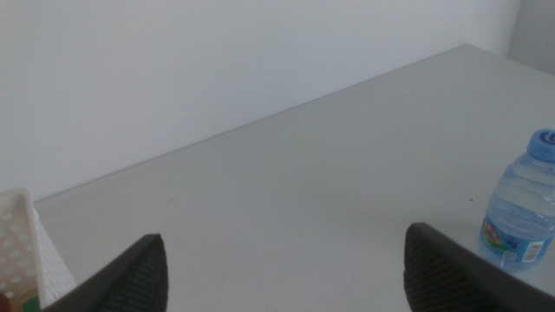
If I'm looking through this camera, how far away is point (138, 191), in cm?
Around 60.0 cm.
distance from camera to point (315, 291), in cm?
Estimated at 42.9 cm.
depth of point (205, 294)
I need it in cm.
44.3 cm.
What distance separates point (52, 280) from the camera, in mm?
Roughly 373 mm from the viewpoint.
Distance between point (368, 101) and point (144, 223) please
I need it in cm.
About 43.2 cm.
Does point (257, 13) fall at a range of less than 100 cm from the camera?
yep
